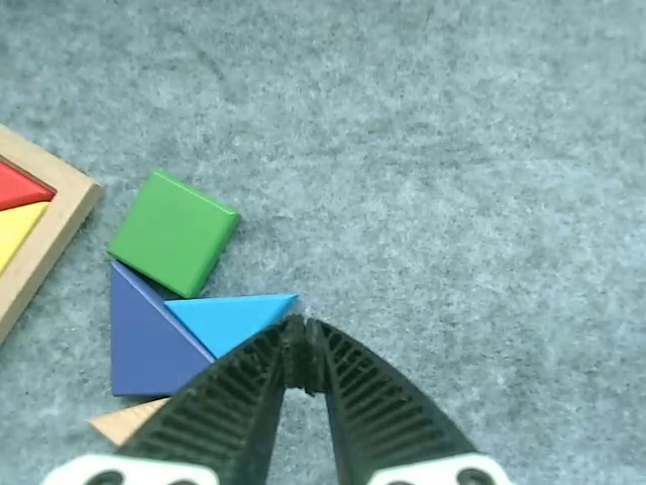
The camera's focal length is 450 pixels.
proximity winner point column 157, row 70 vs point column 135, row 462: Point column 135, row 462
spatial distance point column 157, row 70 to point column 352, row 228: 0.098 m
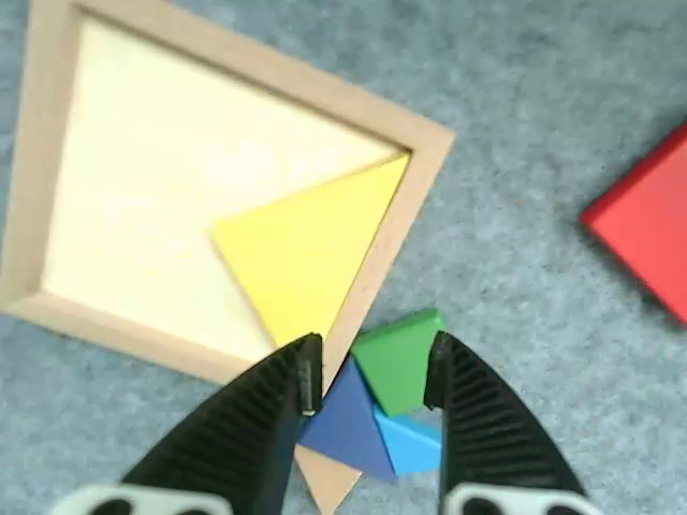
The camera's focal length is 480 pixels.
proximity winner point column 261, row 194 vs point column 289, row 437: Point column 289, row 437
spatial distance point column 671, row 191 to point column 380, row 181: 0.088 m
